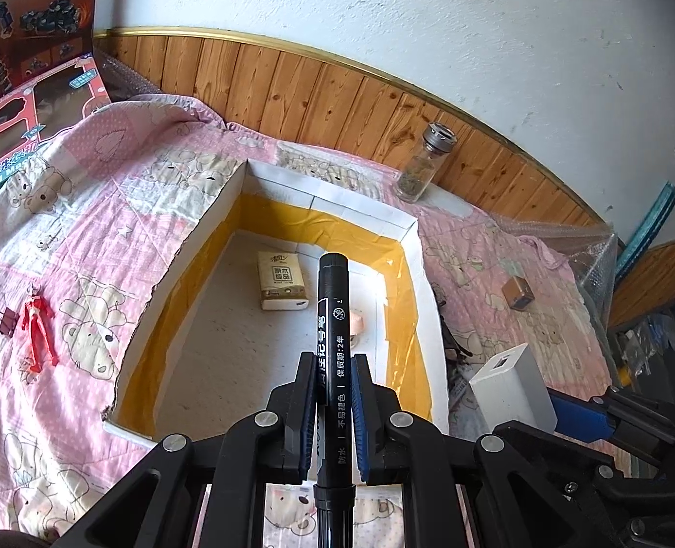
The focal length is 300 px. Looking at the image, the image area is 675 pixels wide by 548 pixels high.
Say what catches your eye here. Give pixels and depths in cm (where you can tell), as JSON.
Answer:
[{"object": "box", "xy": [408, 279], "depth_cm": 33.9}, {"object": "clip", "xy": [4, 327]}, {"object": "black marker", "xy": [334, 368], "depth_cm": 11.2}, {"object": "tissue pack", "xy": [283, 281], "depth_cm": 34.7}, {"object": "pink quilt", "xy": [65, 227]}]

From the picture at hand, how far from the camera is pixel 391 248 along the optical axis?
1.313ft

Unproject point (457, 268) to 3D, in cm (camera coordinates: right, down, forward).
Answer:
(23.2, -1.1, 54.7)

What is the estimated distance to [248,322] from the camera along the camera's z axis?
12.75 inches

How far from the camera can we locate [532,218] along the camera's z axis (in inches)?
29.79

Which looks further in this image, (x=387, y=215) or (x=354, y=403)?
(x=387, y=215)

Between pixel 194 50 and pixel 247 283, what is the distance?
0.56 metres

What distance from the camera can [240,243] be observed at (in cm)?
39.0

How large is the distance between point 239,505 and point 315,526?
240mm

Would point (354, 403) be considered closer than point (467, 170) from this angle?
Yes

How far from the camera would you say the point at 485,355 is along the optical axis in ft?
1.37

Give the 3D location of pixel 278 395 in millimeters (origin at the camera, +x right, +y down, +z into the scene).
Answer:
(-19, 41, 93)

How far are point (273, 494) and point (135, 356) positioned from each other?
0.17 m

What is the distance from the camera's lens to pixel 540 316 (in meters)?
0.56

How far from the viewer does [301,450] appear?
0.230ft

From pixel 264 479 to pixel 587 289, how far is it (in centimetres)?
117.3

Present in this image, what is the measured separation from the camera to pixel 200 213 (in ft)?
1.33

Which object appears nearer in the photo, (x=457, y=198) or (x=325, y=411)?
(x=325, y=411)
